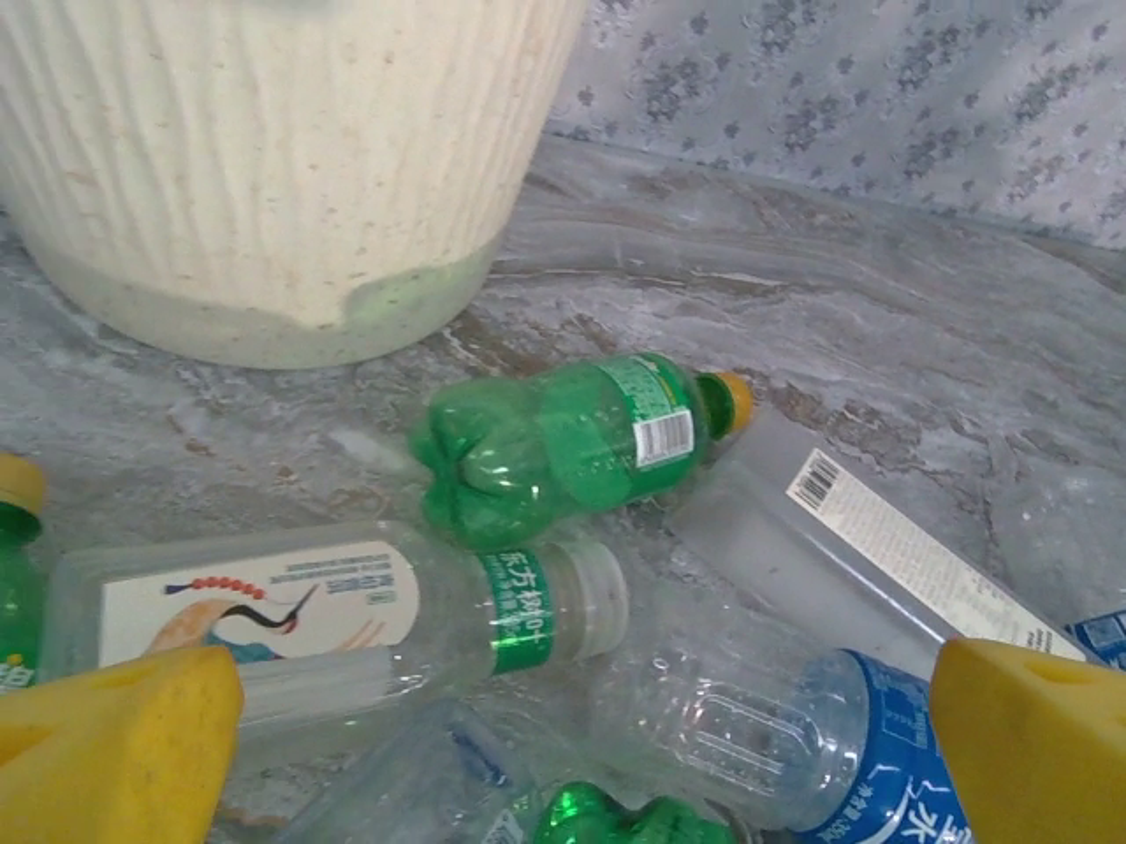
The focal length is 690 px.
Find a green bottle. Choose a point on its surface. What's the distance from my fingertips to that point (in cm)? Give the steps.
Where the fingertips would meet: at (581, 682), depth ≈ 9.3 cm
Green bottle: at (563, 438), depth ≈ 24.7 cm
Forward = object depth - fingertip depth = 24.7 - 9.3 = 15.4 cm
Right of the fingertips ≈ -0.4 cm
Down from the fingertips ≈ -2.9 cm
Total distance = sqrt(forward^2 + right^2 + down^2) = sqrt(15.4^2 + (-0.4)^2 + (-2.9)^2) = 15.7 cm
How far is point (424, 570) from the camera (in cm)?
20.4
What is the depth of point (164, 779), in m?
0.08
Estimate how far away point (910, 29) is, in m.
0.47
